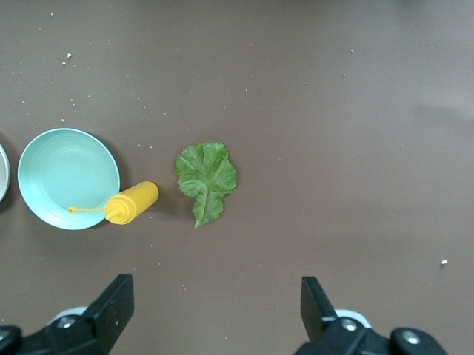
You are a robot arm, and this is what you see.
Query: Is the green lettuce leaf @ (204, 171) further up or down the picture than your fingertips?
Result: Up
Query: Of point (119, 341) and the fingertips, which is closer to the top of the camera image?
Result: The fingertips
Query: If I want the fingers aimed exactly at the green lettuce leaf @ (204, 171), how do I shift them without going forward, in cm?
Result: Left by 5.2 cm; up by 2.7 cm
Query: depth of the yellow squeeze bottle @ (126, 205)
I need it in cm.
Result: 42.9 cm
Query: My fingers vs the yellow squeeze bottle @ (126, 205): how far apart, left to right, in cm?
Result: Left by 15.6 cm
